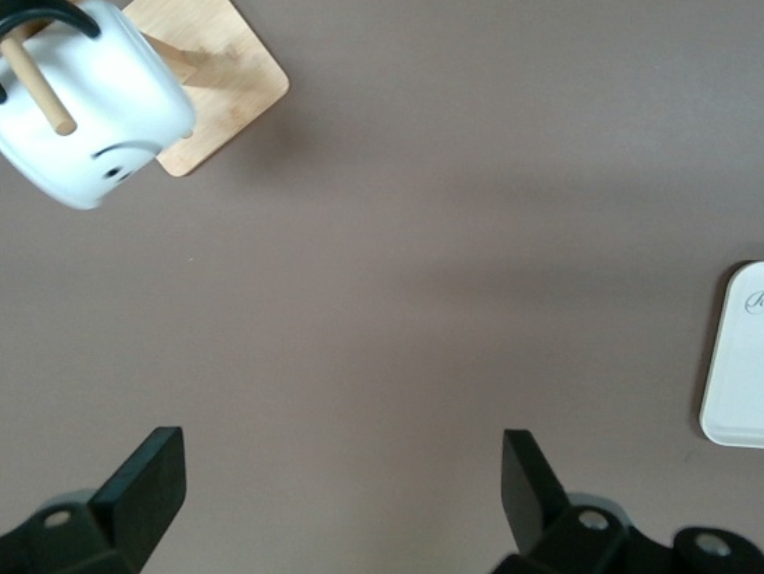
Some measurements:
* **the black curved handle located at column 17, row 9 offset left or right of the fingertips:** 15.6 cm left
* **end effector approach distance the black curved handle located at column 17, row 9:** 9.7 cm
